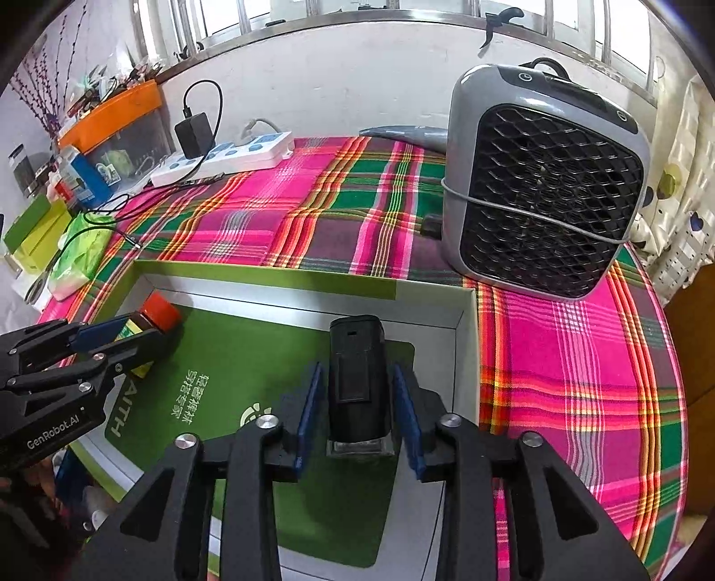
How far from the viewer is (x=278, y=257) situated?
19.8 centimetres

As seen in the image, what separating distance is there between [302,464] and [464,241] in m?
0.131

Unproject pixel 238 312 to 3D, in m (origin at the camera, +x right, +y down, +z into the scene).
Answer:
(-0.075, 0.008, 0.165)

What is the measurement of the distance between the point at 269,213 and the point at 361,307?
0.138 m

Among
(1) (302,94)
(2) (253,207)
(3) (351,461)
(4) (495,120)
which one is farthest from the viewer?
(1) (302,94)

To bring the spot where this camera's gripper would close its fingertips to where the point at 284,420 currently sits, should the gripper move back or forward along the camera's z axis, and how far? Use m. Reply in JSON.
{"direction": "back", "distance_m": 0.050}

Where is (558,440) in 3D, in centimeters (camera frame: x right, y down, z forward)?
(10.5, 7.3, 10.0)

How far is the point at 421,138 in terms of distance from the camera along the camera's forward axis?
0.292 m

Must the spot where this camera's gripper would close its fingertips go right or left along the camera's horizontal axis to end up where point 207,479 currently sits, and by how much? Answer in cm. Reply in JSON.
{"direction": "left", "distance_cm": 4.4}

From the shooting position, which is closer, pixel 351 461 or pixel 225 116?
pixel 351 461

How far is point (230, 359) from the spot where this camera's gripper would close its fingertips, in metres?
0.076

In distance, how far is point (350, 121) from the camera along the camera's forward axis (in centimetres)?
43.8

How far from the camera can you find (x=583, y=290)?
0.408ft

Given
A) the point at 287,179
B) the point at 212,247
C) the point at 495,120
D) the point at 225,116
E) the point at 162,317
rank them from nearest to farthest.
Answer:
the point at 495,120
the point at 162,317
the point at 212,247
the point at 287,179
the point at 225,116

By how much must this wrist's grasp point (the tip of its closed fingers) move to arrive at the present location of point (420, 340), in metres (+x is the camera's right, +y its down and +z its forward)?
(0.034, -0.015, 0.015)

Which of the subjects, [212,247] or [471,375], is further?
[212,247]

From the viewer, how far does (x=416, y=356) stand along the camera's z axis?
13.9 cm

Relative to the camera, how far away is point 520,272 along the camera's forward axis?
13.6 cm

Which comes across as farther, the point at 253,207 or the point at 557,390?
the point at 253,207

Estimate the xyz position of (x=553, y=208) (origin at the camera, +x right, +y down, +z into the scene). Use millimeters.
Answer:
(95, -44, 102)

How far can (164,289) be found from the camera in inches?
7.27

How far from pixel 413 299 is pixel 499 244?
0.057 meters

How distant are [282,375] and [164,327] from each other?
0.083m

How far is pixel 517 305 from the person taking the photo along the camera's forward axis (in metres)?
0.152

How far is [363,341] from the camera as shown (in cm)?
12.4

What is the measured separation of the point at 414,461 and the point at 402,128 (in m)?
0.366

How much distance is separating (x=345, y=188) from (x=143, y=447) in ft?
0.893
